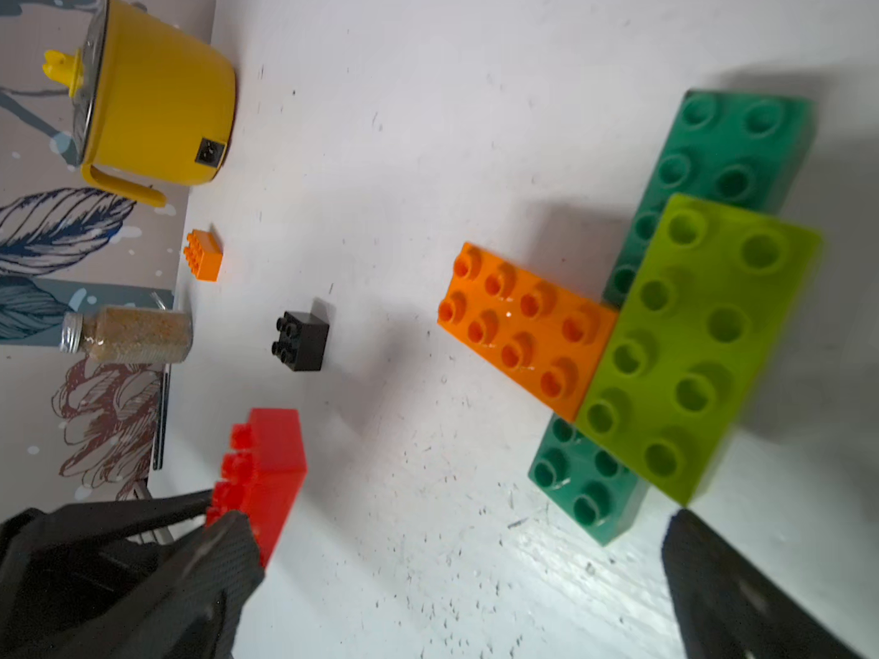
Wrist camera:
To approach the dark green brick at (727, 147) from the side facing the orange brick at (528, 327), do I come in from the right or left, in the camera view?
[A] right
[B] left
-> B
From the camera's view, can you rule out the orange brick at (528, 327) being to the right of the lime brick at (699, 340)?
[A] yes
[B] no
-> A
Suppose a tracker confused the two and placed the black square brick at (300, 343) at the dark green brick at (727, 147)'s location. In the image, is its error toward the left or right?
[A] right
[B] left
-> A
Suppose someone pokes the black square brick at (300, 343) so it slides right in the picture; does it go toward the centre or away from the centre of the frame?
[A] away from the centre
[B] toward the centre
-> B
